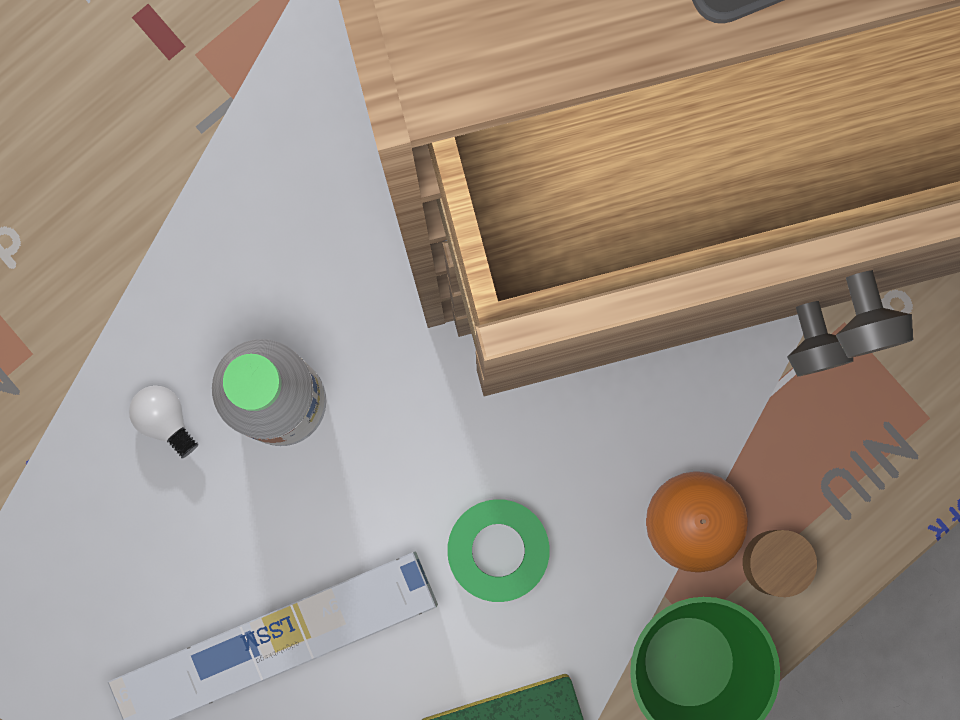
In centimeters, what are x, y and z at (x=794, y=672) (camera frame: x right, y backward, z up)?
(33.4, -200.0, -33.2)

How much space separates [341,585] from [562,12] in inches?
21.42

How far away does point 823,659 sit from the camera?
2.001 m

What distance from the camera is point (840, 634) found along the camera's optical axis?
6.573 feet

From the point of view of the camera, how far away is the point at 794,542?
1.114 metres

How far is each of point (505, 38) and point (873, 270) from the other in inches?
6.34

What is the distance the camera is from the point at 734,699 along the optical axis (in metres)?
1.107

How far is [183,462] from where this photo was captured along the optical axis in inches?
45.38

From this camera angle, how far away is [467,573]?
44.37 inches

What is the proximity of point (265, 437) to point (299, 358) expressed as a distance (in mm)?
48

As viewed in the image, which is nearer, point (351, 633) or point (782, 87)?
point (782, 87)

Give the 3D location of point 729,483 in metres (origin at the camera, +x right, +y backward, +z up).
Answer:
(0.153, -1.151, -0.076)

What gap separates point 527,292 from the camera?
0.720m

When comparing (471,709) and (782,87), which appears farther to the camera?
(471,709)

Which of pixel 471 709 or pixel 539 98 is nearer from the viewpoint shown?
pixel 539 98

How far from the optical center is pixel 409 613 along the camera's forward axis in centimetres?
109.6

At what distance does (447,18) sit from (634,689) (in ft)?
1.742
